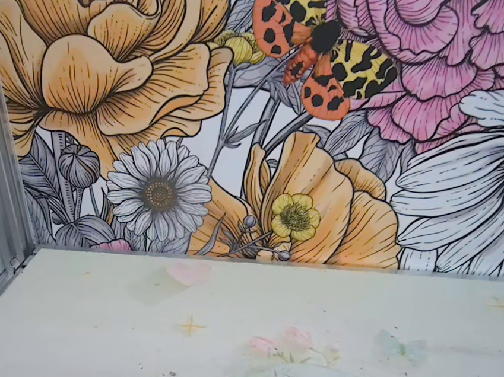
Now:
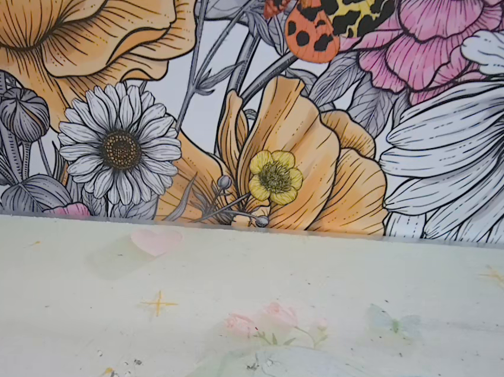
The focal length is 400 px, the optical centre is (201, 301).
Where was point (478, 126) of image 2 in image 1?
[481, 171]
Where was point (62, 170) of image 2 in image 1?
[108, 211]
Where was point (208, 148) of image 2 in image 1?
[235, 192]
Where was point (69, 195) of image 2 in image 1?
[113, 233]
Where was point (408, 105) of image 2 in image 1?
[414, 154]
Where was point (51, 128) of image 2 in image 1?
[101, 177]
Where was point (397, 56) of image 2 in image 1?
[401, 113]
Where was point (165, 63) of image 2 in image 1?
[199, 122]
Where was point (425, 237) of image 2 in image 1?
[438, 270]
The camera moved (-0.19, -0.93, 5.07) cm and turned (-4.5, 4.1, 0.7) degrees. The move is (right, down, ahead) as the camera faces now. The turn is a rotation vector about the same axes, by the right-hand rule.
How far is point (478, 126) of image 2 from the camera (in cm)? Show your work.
Match in image 1: (481, 171)
Lens distortion: small, but non-square pixels can throw off triangulation
Depth by eye ~ 40.0 cm
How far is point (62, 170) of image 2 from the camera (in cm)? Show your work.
Match in image 1: (108, 211)
Lens distortion: small, but non-square pixels can throw off triangulation
Depth by eye ~ 44.8 cm
